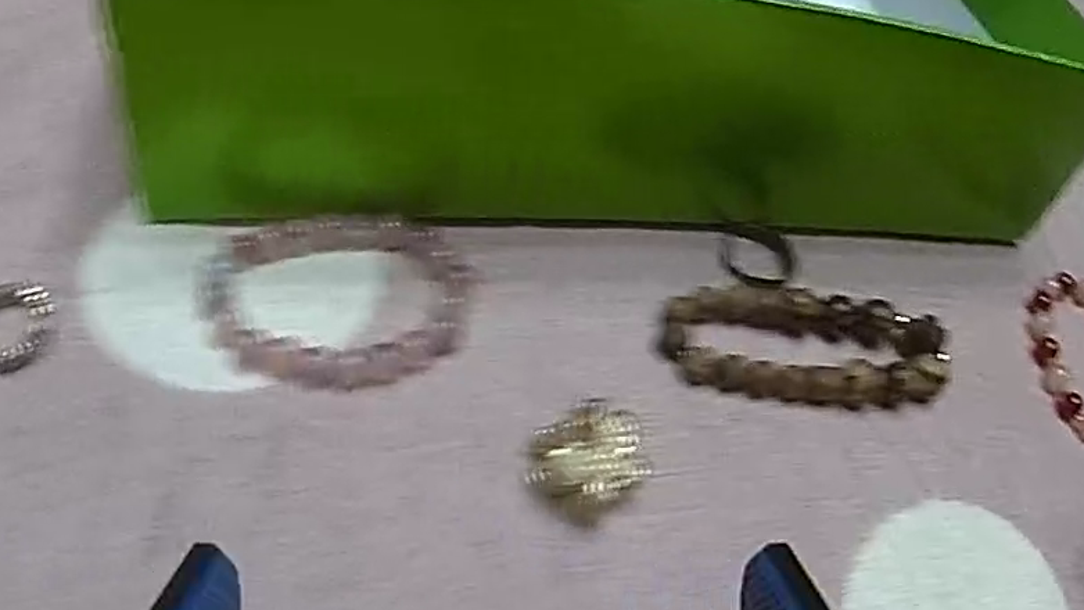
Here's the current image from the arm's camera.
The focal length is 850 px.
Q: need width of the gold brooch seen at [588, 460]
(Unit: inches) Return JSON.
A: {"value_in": 1.0}
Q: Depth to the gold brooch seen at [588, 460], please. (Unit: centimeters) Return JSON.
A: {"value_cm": 16.7}
